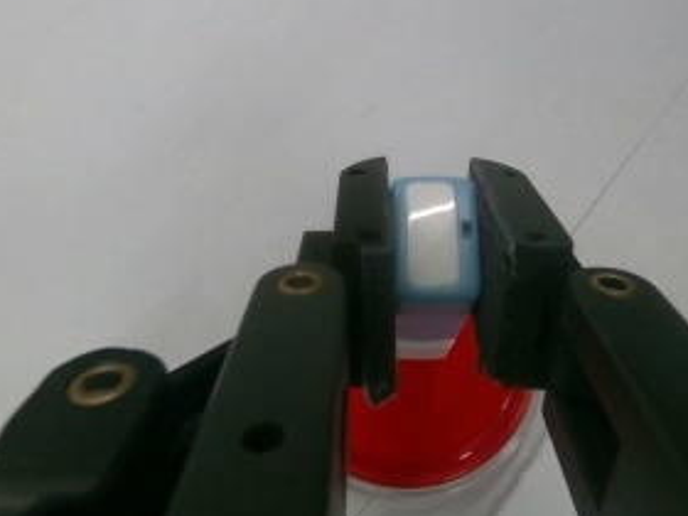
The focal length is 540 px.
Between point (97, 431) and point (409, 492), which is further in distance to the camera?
point (409, 492)

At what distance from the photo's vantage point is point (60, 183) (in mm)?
197

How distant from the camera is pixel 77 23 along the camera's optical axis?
22.5 centimetres

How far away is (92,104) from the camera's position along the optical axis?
20.9cm

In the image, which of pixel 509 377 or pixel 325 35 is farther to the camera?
pixel 325 35

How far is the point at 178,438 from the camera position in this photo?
0.069 meters

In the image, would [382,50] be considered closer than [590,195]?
No

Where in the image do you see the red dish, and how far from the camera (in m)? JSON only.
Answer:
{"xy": [436, 426], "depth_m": 0.143}

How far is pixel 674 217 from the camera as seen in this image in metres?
0.175

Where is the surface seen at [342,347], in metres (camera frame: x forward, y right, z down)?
(0.068, 0.000, 0.011)

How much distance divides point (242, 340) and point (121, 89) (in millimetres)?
176

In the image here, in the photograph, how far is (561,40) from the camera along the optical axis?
0.208m

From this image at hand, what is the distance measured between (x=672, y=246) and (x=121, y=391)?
0.574 feet

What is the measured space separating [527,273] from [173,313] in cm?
12.6

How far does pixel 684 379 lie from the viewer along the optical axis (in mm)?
58

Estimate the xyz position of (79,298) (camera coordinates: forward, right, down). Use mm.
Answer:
(180, -85, 13)

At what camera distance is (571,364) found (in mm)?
77

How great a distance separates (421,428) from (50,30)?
0.211 metres
